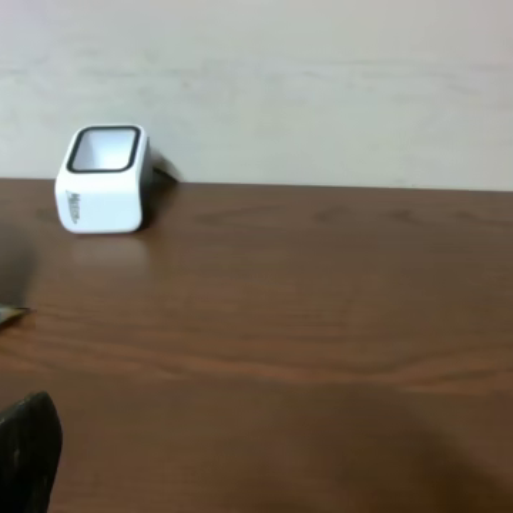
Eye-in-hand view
Prompt: What's the distance between the gripper's fingertips and the scanner at pixel x=101, y=178?
Response: 435 mm

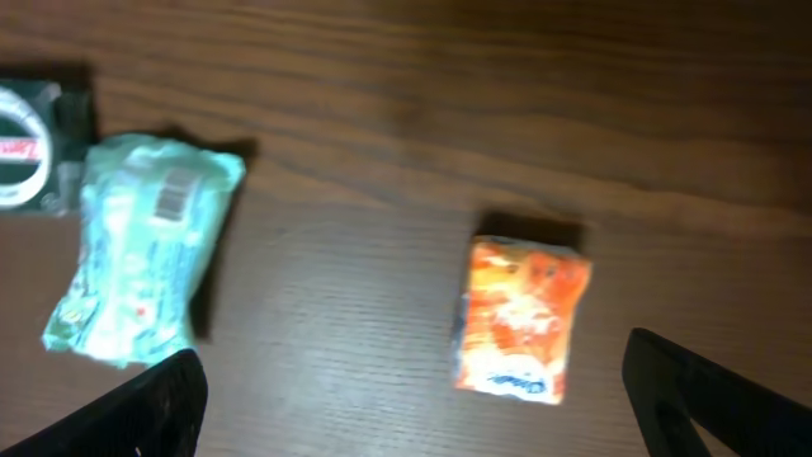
Prompt: What's the distance between the gripper's fingertips and the mint-green packet at pixel x=141, y=255?
Response: 155 mm

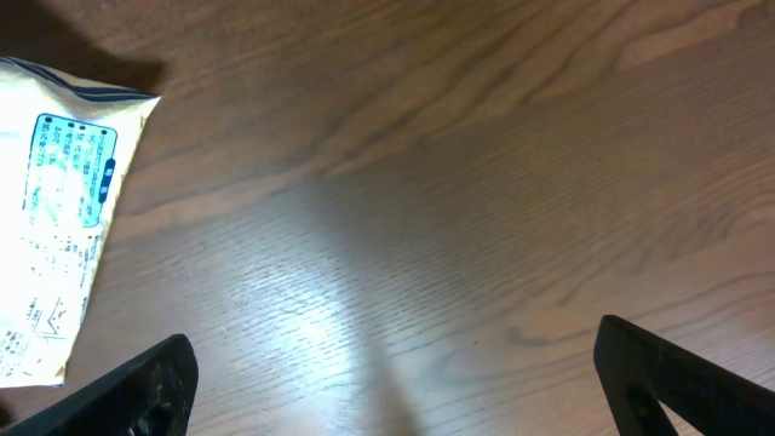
Prompt: What's the distance between the gripper's fingertips and the snack bag at pixel x=53, y=229?
Response: 216 mm

